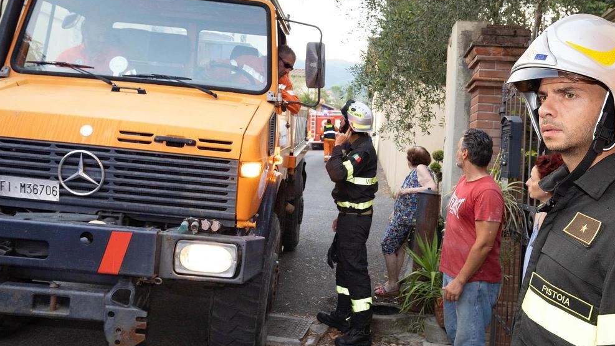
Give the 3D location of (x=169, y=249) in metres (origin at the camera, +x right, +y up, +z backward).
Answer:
(-0.69, -0.38, -3.08)

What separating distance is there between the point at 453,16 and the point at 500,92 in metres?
2.42

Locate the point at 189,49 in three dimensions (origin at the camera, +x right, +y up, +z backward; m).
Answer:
(-0.80, 0.83, -4.16)

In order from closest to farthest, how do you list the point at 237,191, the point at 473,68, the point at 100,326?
the point at 237,191, the point at 100,326, the point at 473,68

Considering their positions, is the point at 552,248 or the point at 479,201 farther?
the point at 479,201

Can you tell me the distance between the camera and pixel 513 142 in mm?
3682

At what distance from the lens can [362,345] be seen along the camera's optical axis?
446 cm

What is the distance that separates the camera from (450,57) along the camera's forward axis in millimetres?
6571

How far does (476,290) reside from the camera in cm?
327

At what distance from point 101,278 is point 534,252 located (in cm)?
230

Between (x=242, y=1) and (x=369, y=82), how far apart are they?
5418mm

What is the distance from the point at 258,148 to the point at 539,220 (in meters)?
1.48

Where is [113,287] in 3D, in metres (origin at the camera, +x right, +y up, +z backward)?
(-0.98, -0.58, -3.12)

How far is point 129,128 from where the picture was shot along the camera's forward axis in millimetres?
3213

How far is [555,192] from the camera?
162cm

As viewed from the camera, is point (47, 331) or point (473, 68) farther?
point (473, 68)

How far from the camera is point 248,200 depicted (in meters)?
3.28

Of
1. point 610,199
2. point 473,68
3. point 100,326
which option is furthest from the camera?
point 473,68

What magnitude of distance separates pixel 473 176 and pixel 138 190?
71.5 inches

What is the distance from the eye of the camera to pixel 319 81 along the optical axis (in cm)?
468

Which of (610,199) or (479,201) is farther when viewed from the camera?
(479,201)

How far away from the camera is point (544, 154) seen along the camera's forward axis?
10.2ft

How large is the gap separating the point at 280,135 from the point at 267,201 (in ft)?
2.88
